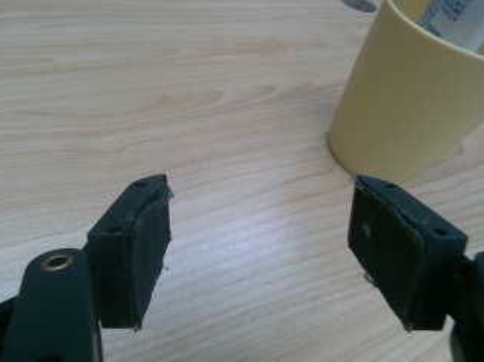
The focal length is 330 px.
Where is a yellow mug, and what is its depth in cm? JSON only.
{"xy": [427, 87], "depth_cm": 16.2}
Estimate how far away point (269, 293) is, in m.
0.167
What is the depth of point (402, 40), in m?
0.160
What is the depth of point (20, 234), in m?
0.163
